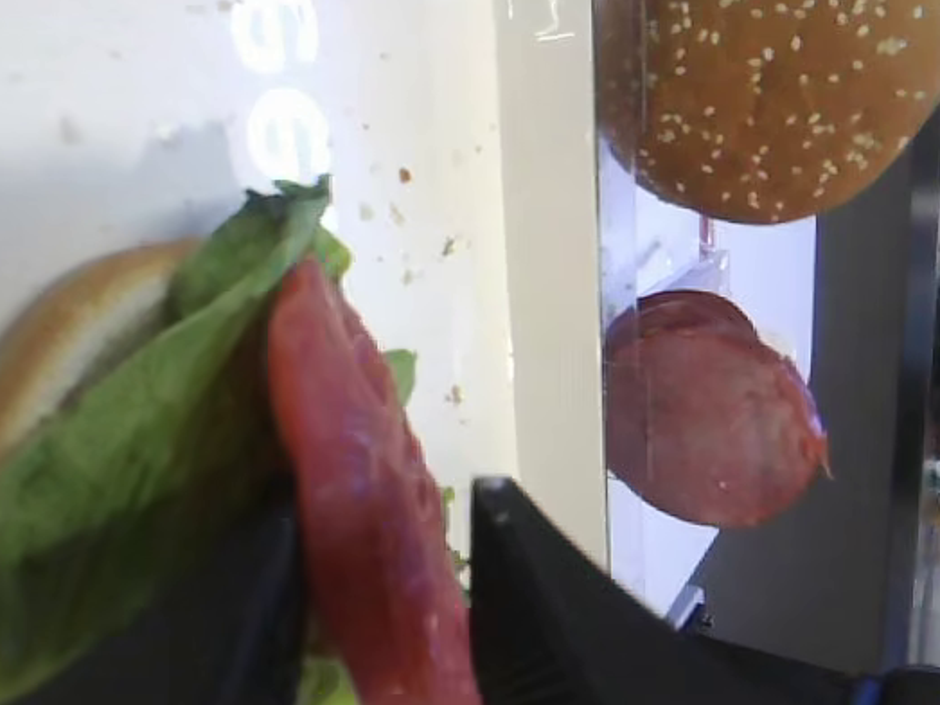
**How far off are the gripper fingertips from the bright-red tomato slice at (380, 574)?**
1.3 cm.

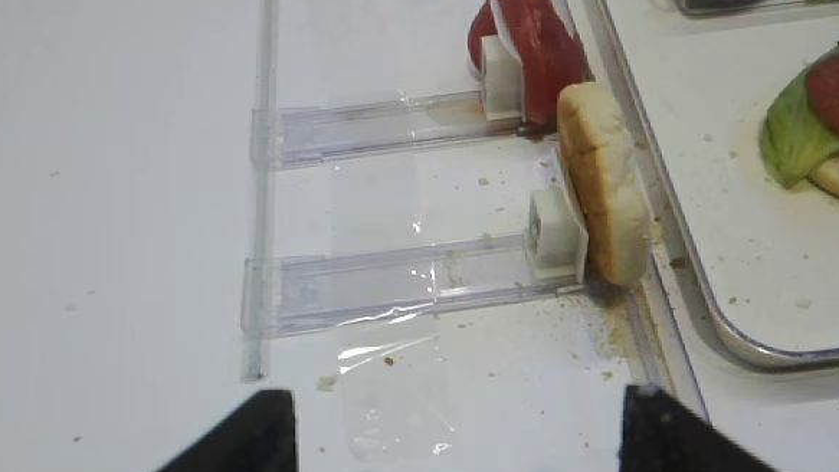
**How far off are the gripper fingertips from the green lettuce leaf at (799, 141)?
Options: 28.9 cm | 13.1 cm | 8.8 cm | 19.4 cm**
28.9 cm

